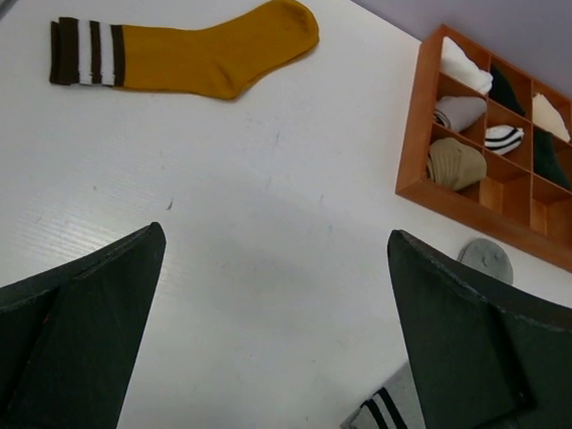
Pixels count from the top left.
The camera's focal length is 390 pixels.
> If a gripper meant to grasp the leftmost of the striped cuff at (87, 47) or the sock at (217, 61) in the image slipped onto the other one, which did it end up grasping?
the sock
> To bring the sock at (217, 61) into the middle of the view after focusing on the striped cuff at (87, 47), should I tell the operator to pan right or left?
right
